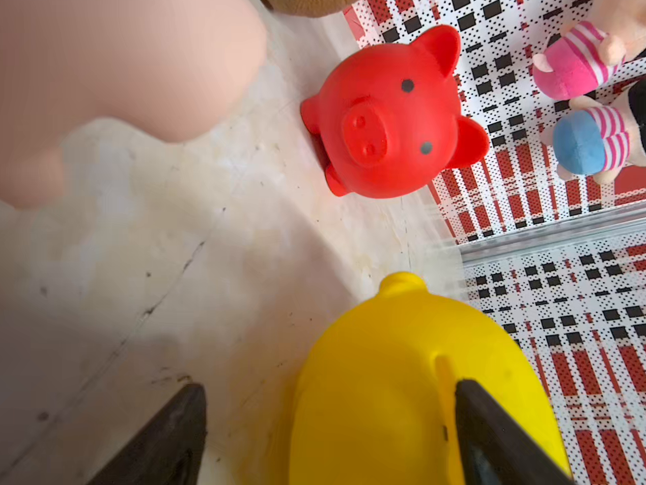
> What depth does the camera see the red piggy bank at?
20.5 cm
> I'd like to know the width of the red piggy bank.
9.0 cm
